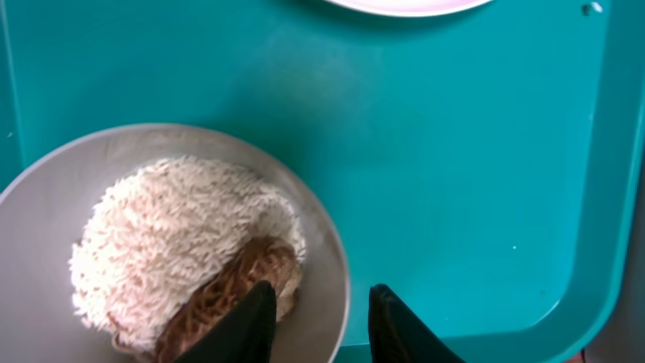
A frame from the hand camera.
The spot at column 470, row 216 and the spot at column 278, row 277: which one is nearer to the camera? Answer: the spot at column 278, row 277
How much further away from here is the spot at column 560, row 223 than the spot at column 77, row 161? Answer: 6.8cm
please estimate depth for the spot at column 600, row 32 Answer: 16.5cm
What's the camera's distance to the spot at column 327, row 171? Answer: 15.8cm
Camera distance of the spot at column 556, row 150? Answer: 17.3cm
